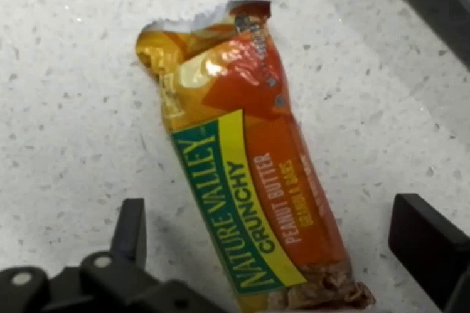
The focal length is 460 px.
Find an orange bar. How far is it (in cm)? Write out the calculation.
Location: (247, 168)
Opposite edges: (191, 188), (307, 147)
Size in pixels = √((307 − 191)² + (188 − 147)²) = 123 px
Actual size ≈ 3.9 cm
Distance = focal length × actual size ÷ size in pixels = 460 × 3.9 ÷ 123 = 14.6 cm
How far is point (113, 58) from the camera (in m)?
0.161
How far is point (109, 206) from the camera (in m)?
0.181
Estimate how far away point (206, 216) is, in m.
0.155
